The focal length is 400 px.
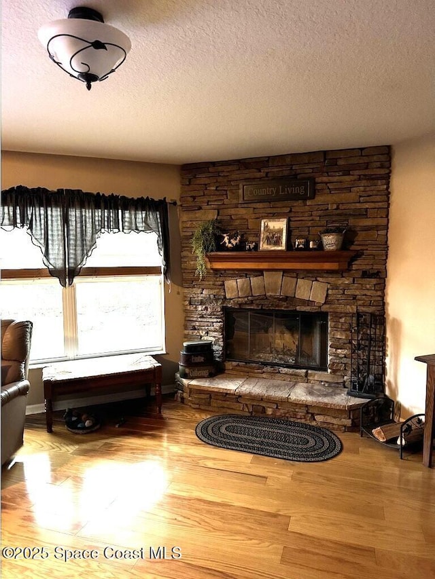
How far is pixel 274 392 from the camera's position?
3564 millimetres

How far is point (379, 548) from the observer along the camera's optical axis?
201 centimetres

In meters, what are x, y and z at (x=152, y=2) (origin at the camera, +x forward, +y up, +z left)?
(1.51, 1.10, 0.25)

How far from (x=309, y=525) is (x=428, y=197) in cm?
254

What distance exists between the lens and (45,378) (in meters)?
3.31

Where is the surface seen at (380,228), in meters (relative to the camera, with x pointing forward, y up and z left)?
(3.51, 0.54, -1.44)

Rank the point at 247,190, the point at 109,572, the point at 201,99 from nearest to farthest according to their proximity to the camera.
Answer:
the point at 109,572, the point at 201,99, the point at 247,190

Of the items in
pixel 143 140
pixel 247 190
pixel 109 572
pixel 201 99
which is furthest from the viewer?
pixel 247 190

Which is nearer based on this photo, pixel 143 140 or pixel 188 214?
pixel 143 140

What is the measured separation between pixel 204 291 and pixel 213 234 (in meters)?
0.62

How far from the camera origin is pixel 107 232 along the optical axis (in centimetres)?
382

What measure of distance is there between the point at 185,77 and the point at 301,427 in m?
2.76

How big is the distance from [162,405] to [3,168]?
2.65 m

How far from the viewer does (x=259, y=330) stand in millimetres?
4090

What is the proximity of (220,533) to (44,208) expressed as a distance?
2.96 meters

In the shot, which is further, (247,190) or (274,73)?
(247,190)

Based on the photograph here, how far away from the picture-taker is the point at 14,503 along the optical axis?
7.85 feet

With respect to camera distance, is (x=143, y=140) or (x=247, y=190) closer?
(x=143, y=140)

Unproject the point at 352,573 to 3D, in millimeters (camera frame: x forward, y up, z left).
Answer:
(1867, -1336, -635)

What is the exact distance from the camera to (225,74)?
2.07 meters

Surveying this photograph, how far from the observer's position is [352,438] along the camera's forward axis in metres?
3.19

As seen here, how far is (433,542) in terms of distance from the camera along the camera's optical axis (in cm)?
205

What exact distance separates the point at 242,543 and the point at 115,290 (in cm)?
264
